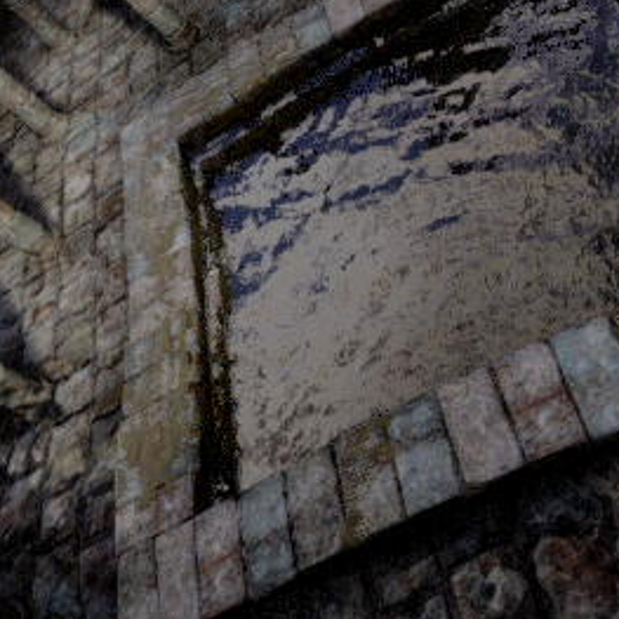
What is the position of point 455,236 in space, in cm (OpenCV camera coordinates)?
(197, -98, 977)

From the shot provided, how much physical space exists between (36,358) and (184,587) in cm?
596

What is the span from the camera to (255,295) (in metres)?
11.6

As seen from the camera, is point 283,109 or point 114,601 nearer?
point 114,601

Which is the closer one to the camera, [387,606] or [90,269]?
[387,606]

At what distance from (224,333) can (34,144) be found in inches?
337

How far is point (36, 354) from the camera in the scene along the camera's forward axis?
13.6m

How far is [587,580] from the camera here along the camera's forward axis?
21.7 feet

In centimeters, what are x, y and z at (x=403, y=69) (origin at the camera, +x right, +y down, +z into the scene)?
(157, -393, 1204)

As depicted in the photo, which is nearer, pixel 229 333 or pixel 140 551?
pixel 140 551

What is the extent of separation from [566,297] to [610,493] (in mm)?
2432

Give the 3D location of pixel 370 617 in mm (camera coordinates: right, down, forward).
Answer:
(667, 3105, 7774)

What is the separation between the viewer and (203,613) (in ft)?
28.6

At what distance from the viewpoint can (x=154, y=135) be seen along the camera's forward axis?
14.2 metres

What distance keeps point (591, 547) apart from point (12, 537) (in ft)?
27.6

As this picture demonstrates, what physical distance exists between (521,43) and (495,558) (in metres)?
7.49

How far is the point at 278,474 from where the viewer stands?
892 cm

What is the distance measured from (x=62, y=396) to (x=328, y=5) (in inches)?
309

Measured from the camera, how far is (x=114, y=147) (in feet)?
50.6

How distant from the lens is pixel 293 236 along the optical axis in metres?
11.8

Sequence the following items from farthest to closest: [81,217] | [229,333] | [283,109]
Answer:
[81,217]
[283,109]
[229,333]

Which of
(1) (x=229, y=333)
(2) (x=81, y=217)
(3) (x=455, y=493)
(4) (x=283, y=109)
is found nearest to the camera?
(3) (x=455, y=493)

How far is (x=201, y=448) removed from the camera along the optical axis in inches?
400
